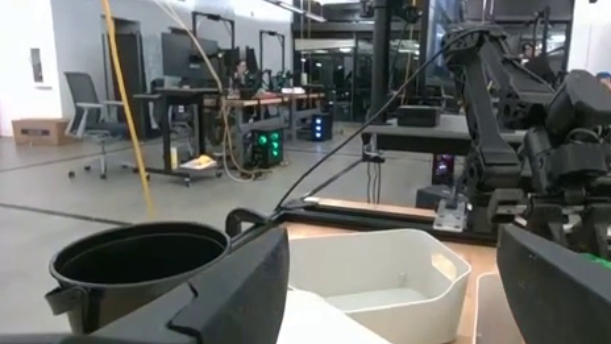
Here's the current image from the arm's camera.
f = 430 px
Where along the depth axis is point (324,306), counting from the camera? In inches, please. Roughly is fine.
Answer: It's roughly 14 in from the lens.
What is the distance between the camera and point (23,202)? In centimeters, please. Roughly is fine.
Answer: 394 cm or so.
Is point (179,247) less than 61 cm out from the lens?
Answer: Yes.
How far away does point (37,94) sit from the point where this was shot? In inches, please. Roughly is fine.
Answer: Estimated at 231 in.
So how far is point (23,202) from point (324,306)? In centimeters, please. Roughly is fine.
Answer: Best guess: 433 cm.
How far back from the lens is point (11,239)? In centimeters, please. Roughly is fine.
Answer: Maybe 315 cm.
